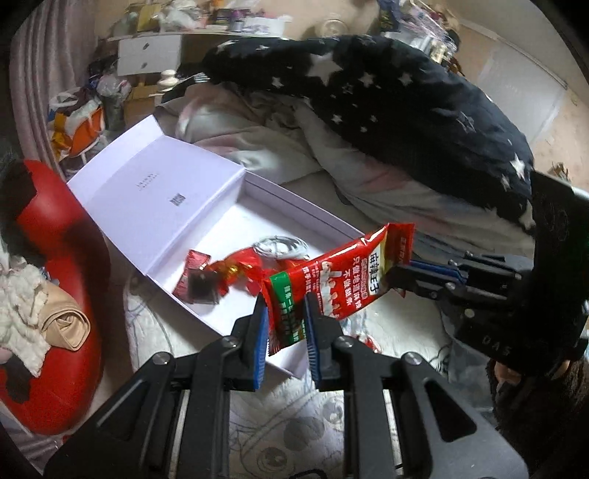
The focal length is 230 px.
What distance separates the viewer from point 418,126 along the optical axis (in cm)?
25.8

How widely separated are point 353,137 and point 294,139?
122 millimetres

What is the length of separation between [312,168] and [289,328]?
1.200ft

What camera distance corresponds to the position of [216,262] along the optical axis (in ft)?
1.00

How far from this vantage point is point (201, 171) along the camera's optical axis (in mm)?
332

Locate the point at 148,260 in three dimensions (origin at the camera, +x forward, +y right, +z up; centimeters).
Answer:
(24.5, -17.5, -2.8)

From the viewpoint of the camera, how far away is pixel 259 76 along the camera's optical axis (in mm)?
320

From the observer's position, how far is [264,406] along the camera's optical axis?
230 mm

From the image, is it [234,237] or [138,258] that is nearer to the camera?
[138,258]

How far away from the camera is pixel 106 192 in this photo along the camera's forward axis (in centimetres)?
29.5

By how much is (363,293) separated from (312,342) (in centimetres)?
7.2

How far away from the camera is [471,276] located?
13.2cm

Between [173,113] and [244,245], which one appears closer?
[244,245]

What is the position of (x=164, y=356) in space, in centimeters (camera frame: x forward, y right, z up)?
(6.3, -4.3, -4.2)

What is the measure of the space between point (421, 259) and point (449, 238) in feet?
0.24

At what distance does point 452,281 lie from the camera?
0.384 feet
